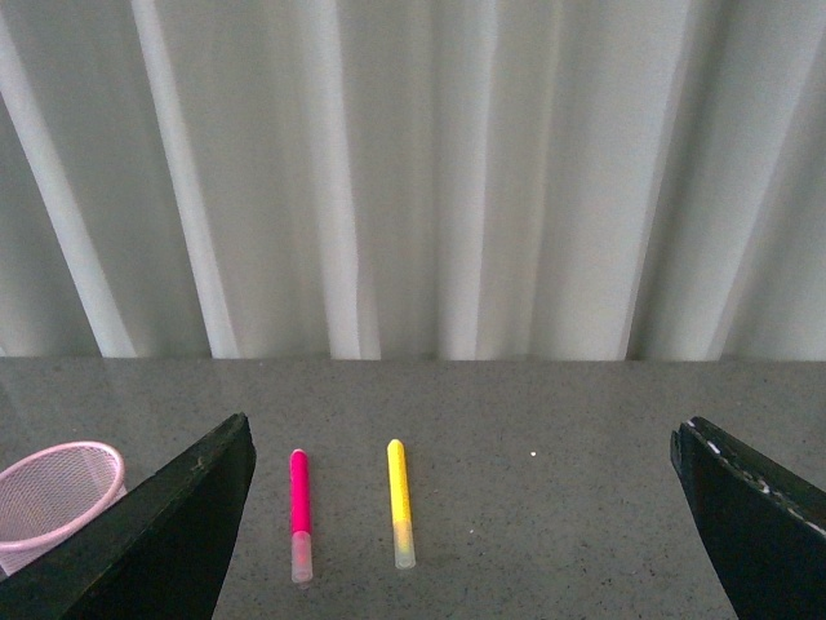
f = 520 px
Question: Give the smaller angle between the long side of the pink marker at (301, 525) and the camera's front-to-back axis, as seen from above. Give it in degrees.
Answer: 11 degrees

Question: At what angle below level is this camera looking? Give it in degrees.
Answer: 27 degrees

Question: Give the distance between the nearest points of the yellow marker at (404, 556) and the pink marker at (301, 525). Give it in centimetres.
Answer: 6.6 cm

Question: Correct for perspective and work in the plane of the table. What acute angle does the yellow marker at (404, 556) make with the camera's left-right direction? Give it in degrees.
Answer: 85 degrees

